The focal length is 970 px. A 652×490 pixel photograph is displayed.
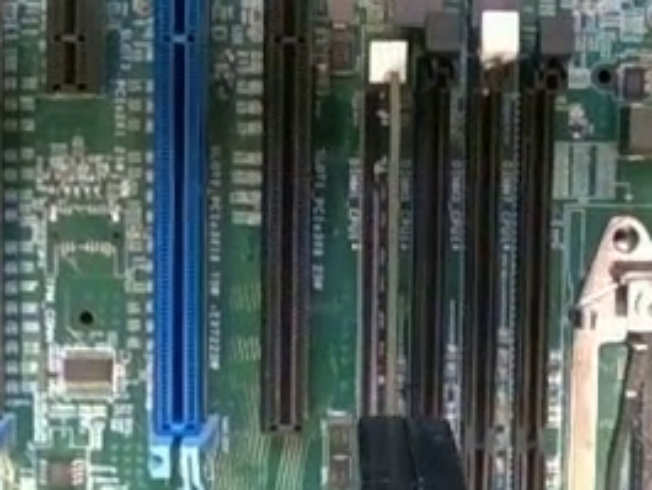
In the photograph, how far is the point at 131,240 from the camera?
0.631 ft

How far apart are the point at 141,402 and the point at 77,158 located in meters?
0.050

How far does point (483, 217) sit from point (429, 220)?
0.035 feet

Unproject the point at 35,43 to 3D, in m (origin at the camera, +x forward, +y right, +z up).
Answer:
(0.187, -0.057, 0.040)

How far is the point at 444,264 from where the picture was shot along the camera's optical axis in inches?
7.55

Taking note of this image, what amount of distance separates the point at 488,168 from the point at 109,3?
8.1 centimetres

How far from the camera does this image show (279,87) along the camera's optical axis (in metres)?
0.185

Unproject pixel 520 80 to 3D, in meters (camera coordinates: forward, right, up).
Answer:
(0.185, 0.038, 0.032)

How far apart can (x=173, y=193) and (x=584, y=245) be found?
8.1 cm

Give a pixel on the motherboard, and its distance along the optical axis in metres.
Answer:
[111, 365], 0.195 metres

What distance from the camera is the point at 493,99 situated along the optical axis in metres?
0.186

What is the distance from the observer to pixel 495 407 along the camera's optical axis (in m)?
0.196

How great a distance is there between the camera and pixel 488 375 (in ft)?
0.639

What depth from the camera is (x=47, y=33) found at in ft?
0.585

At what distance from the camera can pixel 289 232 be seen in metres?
0.190
